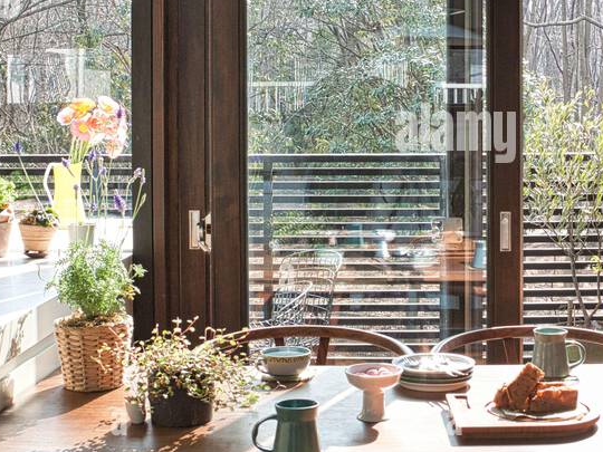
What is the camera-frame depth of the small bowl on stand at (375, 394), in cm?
211.3
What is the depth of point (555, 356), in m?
2.303
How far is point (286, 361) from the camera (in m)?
2.320
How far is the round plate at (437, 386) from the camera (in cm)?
228.1
